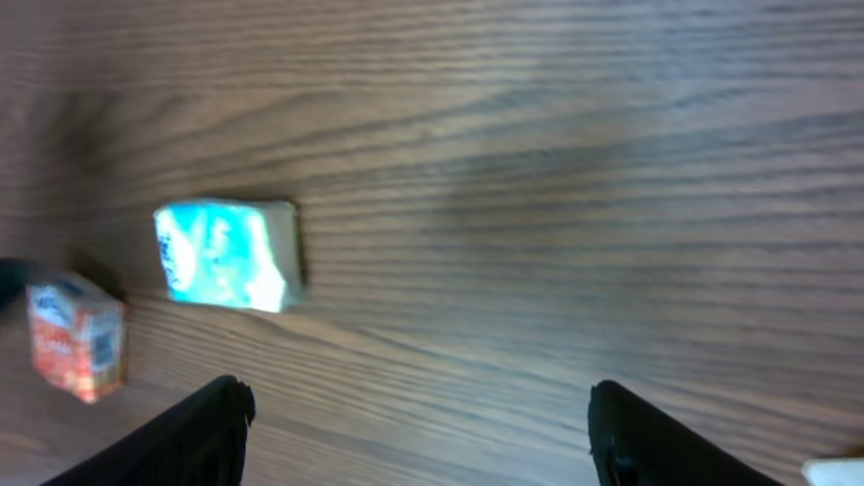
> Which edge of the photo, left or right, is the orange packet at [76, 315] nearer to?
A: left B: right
A
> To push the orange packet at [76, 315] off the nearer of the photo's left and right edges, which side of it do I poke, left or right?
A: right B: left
A
